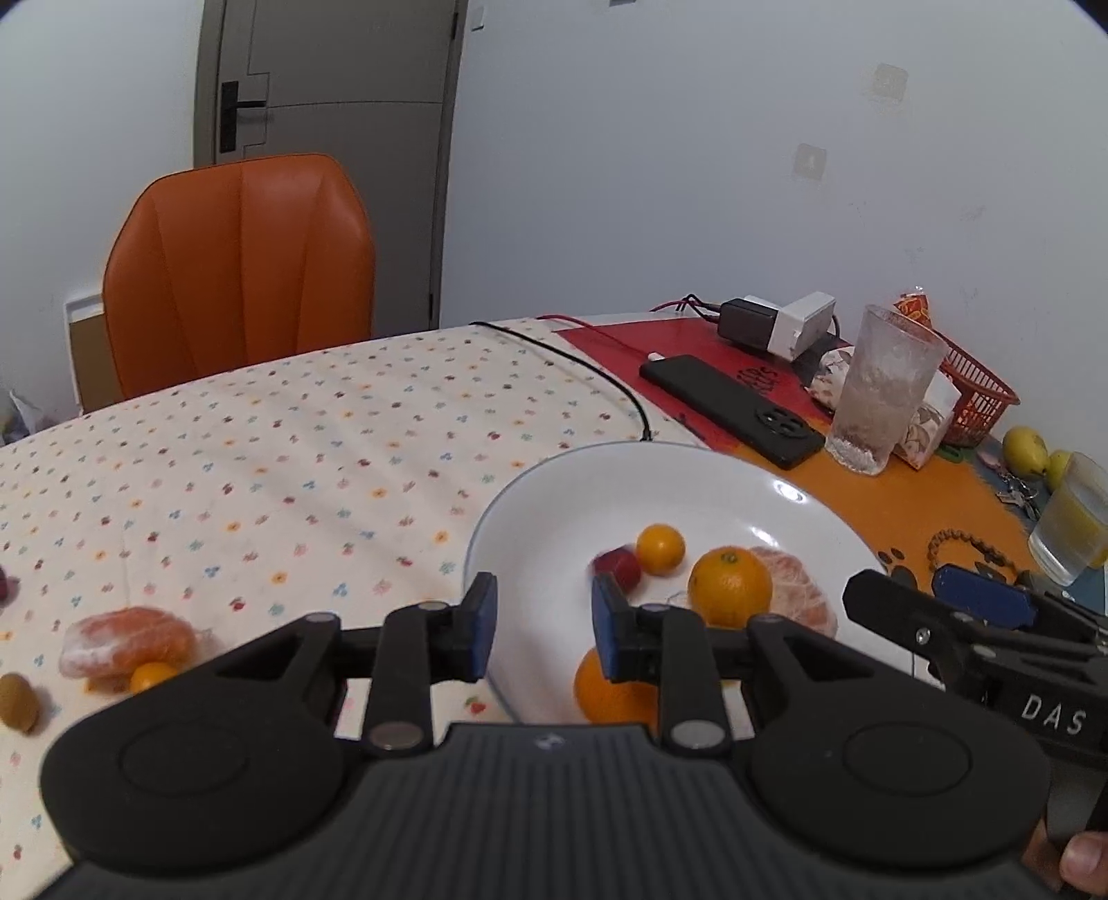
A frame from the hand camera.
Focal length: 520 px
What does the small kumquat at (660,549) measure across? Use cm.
about 2.5 cm
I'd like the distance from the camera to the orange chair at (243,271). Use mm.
about 725 mm
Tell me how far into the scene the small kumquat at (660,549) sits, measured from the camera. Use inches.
about 9.5 in
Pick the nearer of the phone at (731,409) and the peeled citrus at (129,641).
the peeled citrus
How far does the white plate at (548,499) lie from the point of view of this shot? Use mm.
about 251 mm
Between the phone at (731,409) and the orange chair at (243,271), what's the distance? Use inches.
about 31.3 in
